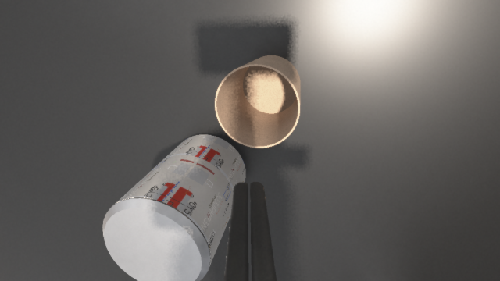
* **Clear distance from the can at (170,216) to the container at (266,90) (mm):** 39 mm
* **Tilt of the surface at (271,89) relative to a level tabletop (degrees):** 0 deg
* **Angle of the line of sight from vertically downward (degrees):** 26 deg
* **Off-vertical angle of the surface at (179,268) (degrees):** 90 deg
